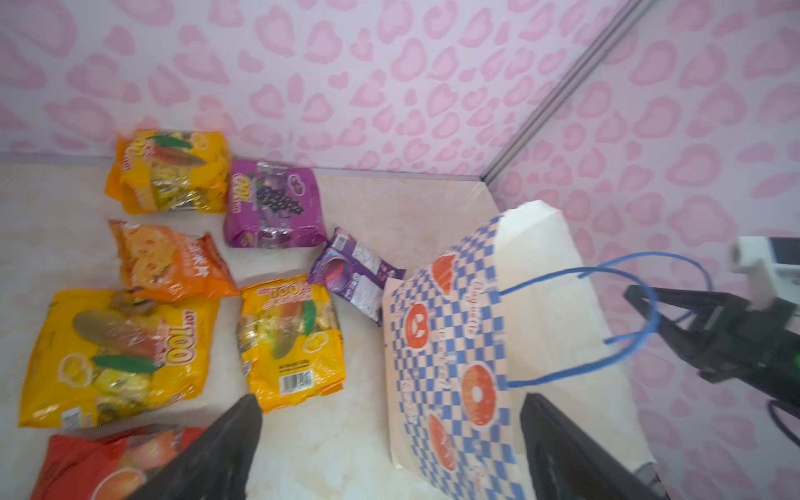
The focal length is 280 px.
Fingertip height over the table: 0.375 m
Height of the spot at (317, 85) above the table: 0.167 m
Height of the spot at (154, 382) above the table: 0.059 m
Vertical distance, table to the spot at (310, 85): 0.165 m
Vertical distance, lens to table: 0.475 m
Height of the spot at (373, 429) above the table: 0.000 m
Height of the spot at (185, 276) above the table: 0.074 m
